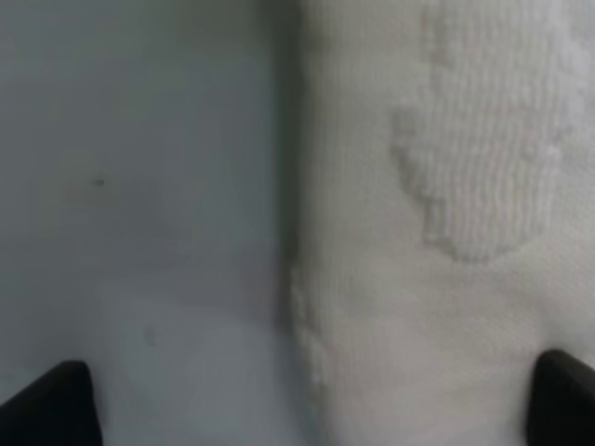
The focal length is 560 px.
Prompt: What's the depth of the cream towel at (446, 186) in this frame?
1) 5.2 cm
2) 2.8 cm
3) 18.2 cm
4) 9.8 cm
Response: 4

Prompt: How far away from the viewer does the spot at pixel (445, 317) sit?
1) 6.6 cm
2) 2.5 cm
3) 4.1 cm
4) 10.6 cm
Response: 4

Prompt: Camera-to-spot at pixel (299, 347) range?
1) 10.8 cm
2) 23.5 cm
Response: 1

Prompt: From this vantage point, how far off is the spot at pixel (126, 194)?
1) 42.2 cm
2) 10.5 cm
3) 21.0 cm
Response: 2

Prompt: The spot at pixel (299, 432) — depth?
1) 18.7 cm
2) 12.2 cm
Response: 2

